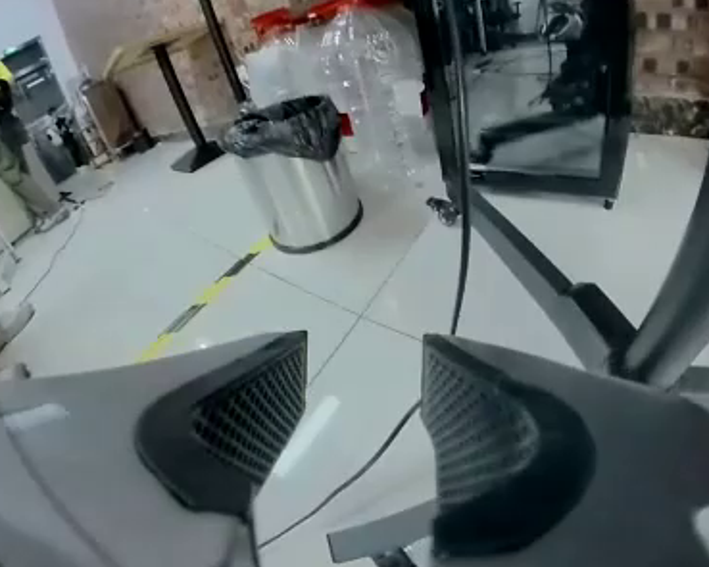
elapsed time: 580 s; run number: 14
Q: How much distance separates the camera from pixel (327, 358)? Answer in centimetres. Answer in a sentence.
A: The camera is 43.8cm from pixel (327, 358).
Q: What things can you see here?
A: Trash can, plastic-wrapped items, table, cable, floor tape, black-framed panel, gripper fingers
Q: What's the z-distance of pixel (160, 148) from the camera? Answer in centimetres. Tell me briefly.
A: Approximately 236.2cm.
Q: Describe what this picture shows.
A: A gripper's two dark ridged fingers point out over a glossy white tiled floor, with a metal trash can, clear plastic-wrapped items and a black-framed stand ahead.
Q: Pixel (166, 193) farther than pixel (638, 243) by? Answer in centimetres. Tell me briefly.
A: Something like 88.0cm.
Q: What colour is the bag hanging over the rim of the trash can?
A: Black
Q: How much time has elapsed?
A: 580 s
